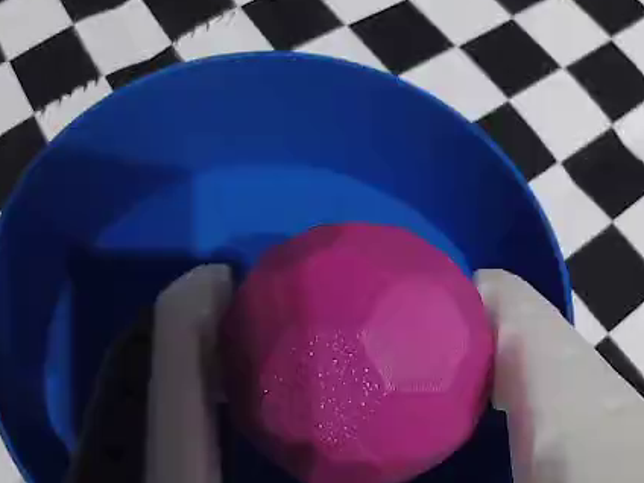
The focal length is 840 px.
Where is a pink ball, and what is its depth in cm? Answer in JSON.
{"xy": [357, 340], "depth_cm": 9.9}
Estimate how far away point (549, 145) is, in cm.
20.1
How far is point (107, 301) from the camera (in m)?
0.164
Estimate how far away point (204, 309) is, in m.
0.111
